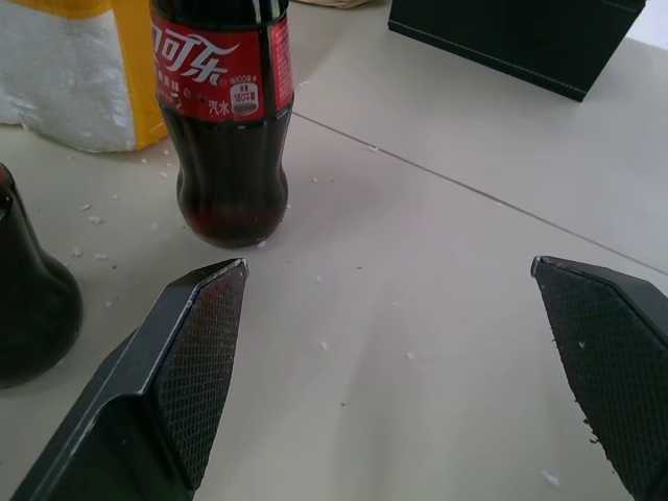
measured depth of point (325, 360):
193 mm
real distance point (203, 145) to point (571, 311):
144 mm
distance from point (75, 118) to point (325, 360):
179 mm
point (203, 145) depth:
169 mm
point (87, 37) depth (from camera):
181 mm
